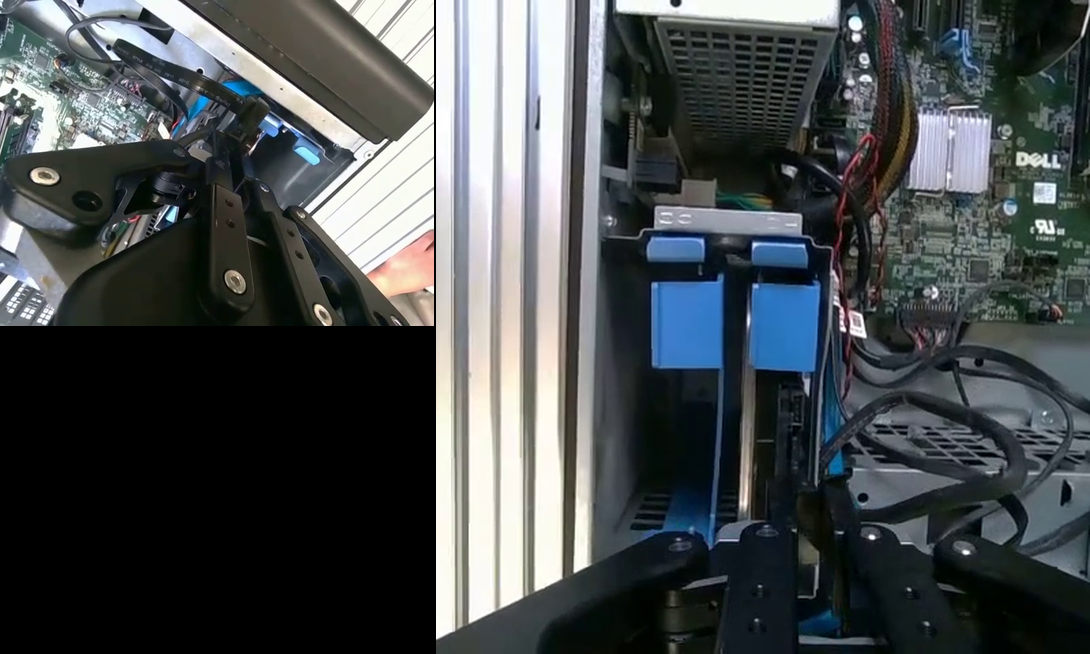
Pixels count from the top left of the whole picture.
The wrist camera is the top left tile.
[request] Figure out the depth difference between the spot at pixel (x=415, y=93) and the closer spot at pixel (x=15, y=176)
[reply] approximately 0.063 metres
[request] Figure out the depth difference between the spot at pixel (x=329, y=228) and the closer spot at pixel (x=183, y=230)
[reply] approximately 0.296 metres
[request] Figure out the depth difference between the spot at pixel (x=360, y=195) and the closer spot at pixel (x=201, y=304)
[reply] approximately 0.288 metres
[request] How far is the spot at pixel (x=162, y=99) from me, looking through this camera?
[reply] approximately 0.293 metres
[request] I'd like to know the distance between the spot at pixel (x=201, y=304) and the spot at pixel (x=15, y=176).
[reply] approximately 0.056 metres
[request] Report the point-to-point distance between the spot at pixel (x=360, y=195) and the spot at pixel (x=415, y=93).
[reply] approximately 0.253 metres
